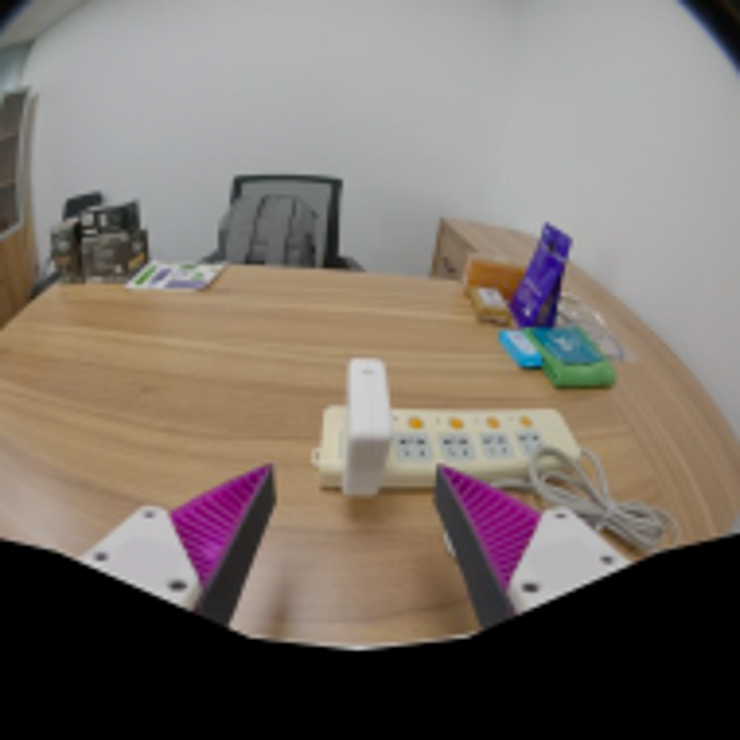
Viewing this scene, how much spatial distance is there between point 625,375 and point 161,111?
2.115 metres

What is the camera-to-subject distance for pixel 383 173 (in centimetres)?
148.9

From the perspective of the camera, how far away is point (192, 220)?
149.8 centimetres

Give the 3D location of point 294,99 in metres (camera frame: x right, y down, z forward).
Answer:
(-0.353, -1.272, 1.202)

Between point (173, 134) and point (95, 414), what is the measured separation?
1.670m

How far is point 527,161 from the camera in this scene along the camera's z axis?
1.279 m

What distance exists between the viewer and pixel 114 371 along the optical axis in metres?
0.358

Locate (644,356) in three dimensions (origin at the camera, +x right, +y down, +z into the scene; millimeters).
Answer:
(619, -14, 575)

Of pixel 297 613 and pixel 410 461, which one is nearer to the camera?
pixel 297 613

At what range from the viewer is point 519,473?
298mm

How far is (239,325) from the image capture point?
19.10 inches

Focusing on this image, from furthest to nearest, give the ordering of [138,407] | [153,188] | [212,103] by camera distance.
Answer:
[153,188], [212,103], [138,407]

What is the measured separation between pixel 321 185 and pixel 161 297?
80.1 cm

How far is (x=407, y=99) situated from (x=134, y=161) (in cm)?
147.4

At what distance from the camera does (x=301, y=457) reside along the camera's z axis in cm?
31.6

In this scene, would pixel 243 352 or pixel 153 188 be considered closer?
pixel 243 352

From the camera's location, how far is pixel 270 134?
51.11 inches

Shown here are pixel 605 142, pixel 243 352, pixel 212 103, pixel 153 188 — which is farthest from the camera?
pixel 153 188

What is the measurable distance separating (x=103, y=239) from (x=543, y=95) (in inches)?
69.38

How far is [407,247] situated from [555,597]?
1829 millimetres

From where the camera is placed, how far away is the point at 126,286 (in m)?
0.541

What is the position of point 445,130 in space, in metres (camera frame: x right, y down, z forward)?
(0.395, -1.186, 1.367)

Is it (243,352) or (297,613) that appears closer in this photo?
(297,613)
